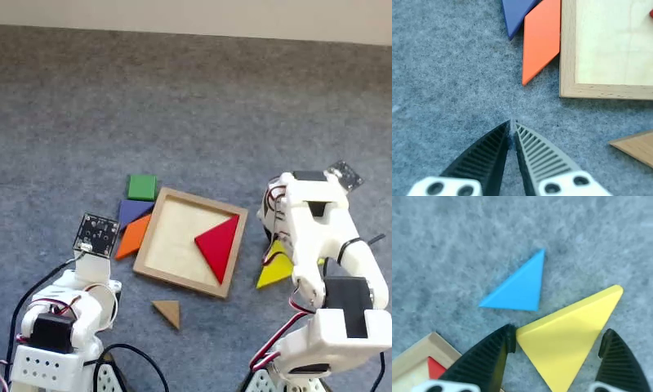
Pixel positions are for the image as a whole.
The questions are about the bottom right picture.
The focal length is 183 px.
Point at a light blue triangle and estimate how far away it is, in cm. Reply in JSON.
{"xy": [518, 288], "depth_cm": 9.9}
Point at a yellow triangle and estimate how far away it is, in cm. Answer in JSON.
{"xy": [571, 322], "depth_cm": 10.8}
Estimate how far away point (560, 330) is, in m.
0.11
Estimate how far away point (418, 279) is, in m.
0.11
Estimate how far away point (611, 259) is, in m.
0.10
